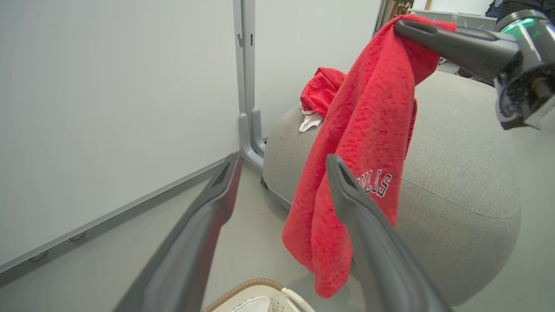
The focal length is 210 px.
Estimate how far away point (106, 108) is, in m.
0.48
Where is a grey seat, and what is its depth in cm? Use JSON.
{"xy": [459, 204], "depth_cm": 34.5}
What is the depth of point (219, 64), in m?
0.65
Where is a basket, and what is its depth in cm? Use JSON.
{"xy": [280, 301], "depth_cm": 39.1}
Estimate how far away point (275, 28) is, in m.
0.74
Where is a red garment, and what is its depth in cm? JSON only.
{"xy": [365, 133], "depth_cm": 16.9}
